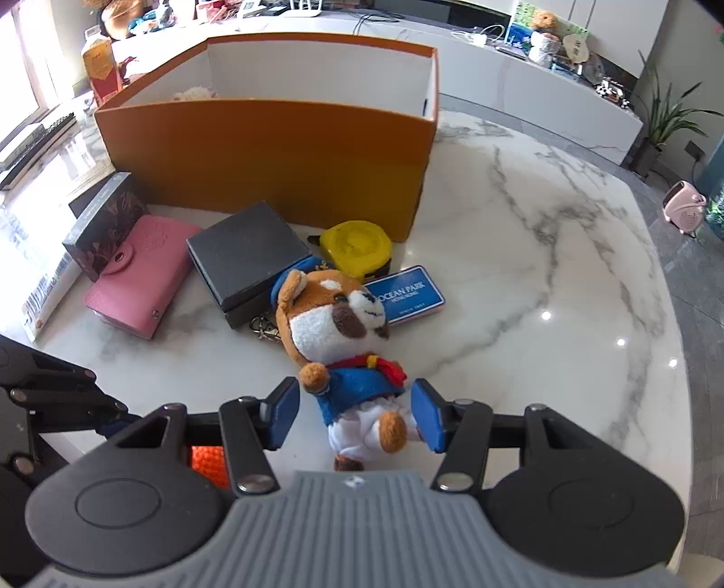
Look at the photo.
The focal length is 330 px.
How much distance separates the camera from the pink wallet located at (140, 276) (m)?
Around 0.226 m
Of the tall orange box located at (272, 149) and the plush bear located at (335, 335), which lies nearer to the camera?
The plush bear
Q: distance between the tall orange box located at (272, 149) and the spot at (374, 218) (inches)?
Around 3.8 in
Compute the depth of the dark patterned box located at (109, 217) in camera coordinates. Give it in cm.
Around 22.6 cm
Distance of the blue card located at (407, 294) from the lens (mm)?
Around 247 mm
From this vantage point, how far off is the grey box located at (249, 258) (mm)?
Around 223 mm
